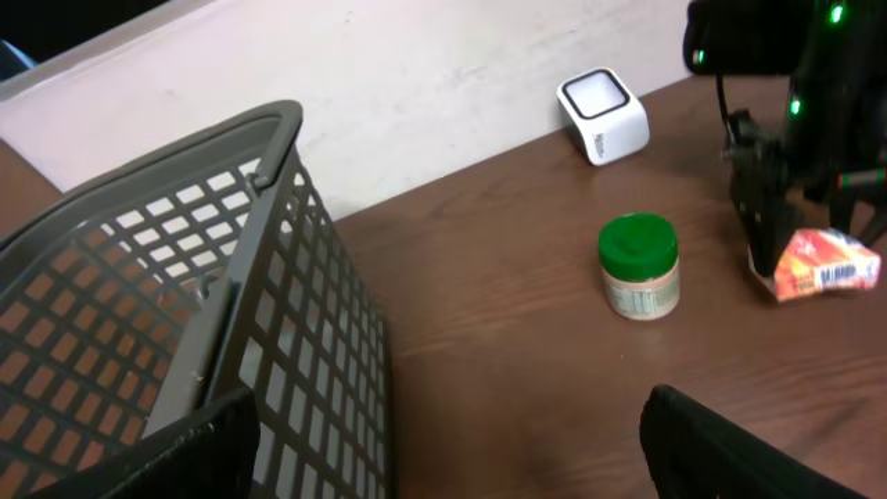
By how much, and which way, is the small barcode seen at <836, 275> off to the side of the gripper, in cm? No need to be exact.
Right 29 cm.
What's the depth to the small barcode seen at <836, 275>, in cm? No need to be exact.
33 cm.
